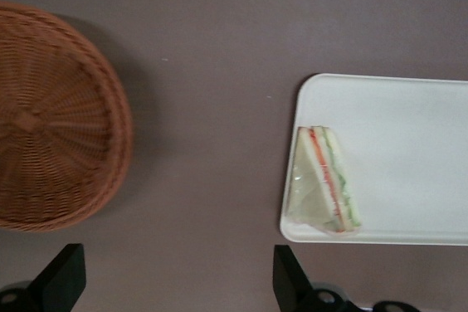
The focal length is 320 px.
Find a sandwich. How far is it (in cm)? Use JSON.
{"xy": [320, 197], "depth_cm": 42.2}
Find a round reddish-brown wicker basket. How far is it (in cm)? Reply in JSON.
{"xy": [36, 137], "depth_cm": 43.8}
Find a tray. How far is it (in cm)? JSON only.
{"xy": [401, 129], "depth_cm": 46.5}
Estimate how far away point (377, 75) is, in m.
0.441
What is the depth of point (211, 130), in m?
0.459
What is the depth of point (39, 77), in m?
0.413
